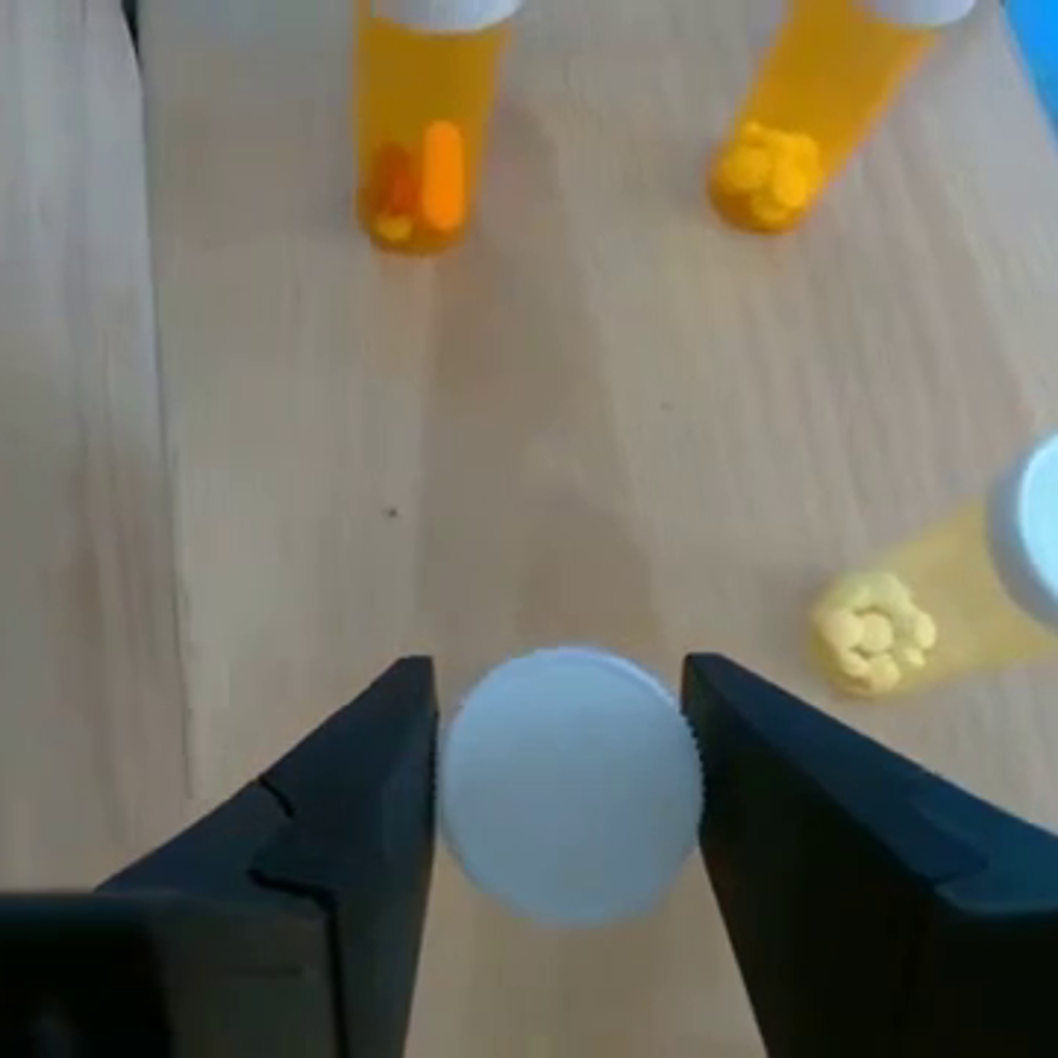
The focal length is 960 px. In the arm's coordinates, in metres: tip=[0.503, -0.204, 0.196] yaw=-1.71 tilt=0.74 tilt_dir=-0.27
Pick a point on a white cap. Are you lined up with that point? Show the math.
White cap: at (571, 753)
Spot straight below the gripper: (575, 691)
Gap right in the image ≈ -0.004 m
Gap up in the image ≈ -0.009 m
Image right, in the arm's axes = (cos(yaw), sin(yaw)) = (cos(-1.71), sin(-1.71)) = (-0.139, -0.990)
Image up, in the arm's axes = (-sin(yaw), cos(yaw)) = (0.990, -0.139)
Move = gap right · image right + gap up · image up = -0.004 · (-0.139, -0.990) + (-0.009) · (0.990, -0.139) = (-0.008, 0.005) m
Target = tip + move = (0.503, -0.204) + (-0.008, 0.005) = (0.495, -0.199) m
Distance to move = √((-0.008)² + 0.005²) = 0.009 m
Lined up (within 0.02 m)? 0.009 < 0.02, so yes
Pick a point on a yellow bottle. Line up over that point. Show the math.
Yellow bottle: at (427, 48)
Spot straight below the gripper: (575, 691)
Gap right in the image ≈ -0.019 m
Gap up in the image ≈ 0.092 m
Image right, in the arm's axes = (cos(yaw), sin(yaw)) = (cos(-1.71), sin(-1.71)) = (-0.139, -0.990)
Image up, in the arm's axes = (-sin(yaw), cos(yaw)) = (0.990, -0.139)
Move = gap right · image right + gap up · image up = -0.019 · (-0.139, -0.990) + 0.092 · (0.990, -0.139) = (0.094, 0.006) m
Target = tip + move = (0.503, -0.204) + (0.094, 0.006) = (0.597, -0.198) m
Distance to move = √(0.094² + 0.006²) = 0.094 m
Lined up already (within 0.02 m)? 0.094 ≥ 0.02, so no
